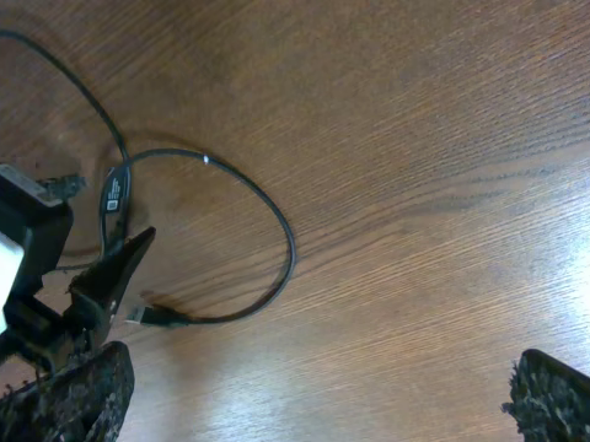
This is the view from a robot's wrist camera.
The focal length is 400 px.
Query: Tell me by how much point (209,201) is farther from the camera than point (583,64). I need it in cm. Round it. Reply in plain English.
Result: That's about 9 centimeters.
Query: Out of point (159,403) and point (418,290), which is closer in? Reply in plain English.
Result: Point (418,290) sits closer.
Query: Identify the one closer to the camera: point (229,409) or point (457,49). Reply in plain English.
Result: Point (457,49) is closer.
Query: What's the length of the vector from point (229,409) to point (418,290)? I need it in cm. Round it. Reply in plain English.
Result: Close to 21 centimeters.
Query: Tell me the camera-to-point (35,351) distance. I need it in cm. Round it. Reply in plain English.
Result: The camera is 20 centimeters from point (35,351).
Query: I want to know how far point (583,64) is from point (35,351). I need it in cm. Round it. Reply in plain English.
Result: 32 centimeters
